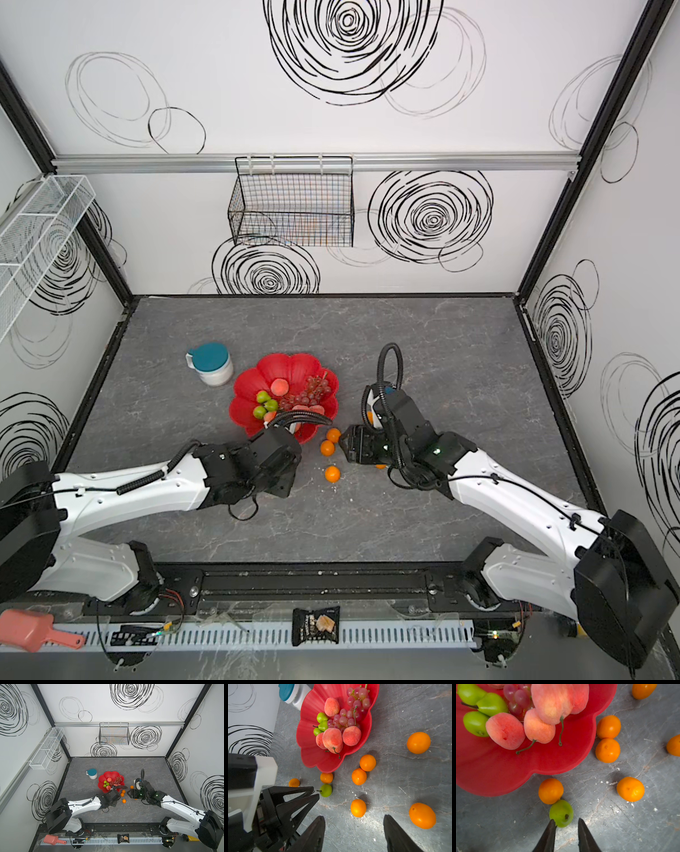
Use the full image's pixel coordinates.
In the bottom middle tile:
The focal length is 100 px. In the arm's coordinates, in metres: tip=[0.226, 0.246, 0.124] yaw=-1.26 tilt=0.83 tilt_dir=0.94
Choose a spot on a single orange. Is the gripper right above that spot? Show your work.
Single orange: pixel (358, 807)
Where the gripper would land: (384, 801)
Offset right in the picture ≈ -0.042 m
Offset up in the picture ≈ -0.011 m
Picture right, in the arm's axes = (cos(yaw), sin(yaw)) = (cos(-1.26), sin(-1.26)) = (0.306, -0.952)
Picture up, in the arm's axes = (-sin(yaw), cos(yaw)) = (0.952, 0.306)
Move = offset right · picture right + offset up · picture up = -0.042 · (0.306, -0.952) + (-0.011) · (0.952, 0.306) = (-0.023, 0.037) m
New position = tip + move = (0.226, 0.246) + (-0.023, 0.037) = (0.203, 0.283) m
Length of the move = √((-0.023)² + 0.037²) = 0.044 m
Lined up (within 0.02 m)? 0.044 ≥ 0.02, so no
